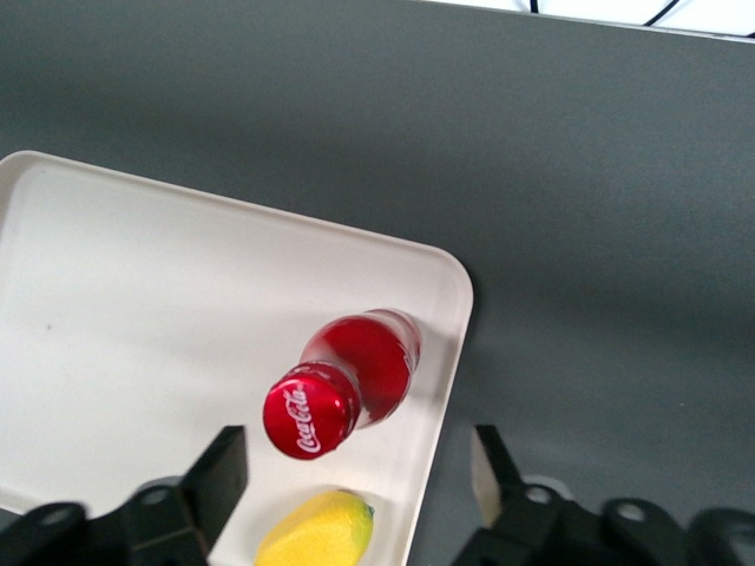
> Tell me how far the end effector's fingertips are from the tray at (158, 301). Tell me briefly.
About 24.4 centimeters straight-line.
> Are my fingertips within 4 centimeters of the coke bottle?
yes
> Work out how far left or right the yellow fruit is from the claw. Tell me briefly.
2.6 centimeters to the left, roughly.
